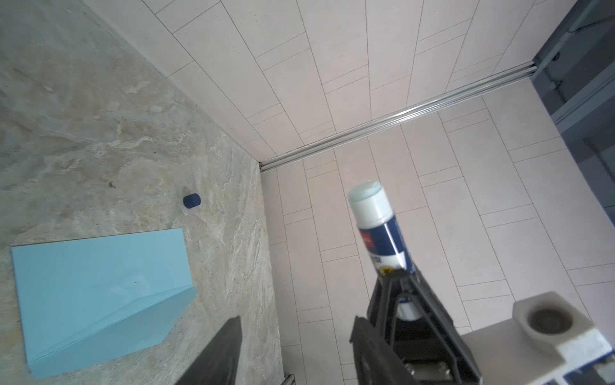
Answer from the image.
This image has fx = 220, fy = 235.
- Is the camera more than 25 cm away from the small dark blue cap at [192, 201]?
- yes
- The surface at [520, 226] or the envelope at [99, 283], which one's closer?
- The envelope at [99, 283] is the nearer one.
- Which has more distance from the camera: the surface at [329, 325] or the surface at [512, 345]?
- The surface at [329, 325], by depth.
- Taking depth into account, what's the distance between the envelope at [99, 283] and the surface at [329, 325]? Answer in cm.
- It's about 63.5 cm.
